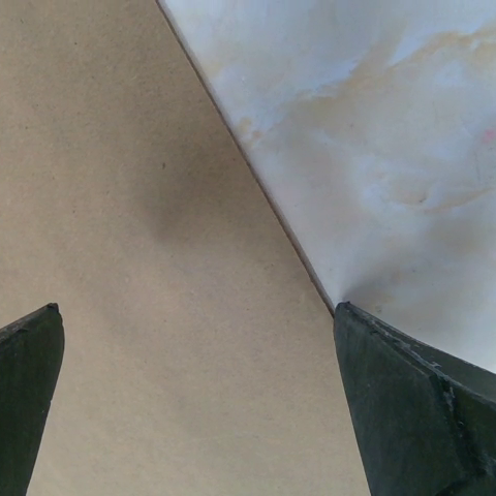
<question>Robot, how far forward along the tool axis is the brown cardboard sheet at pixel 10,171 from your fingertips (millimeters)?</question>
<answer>Something like 68 millimeters.</answer>
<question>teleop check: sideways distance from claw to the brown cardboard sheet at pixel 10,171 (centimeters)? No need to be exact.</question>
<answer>Probably 8 centimeters left.</answer>
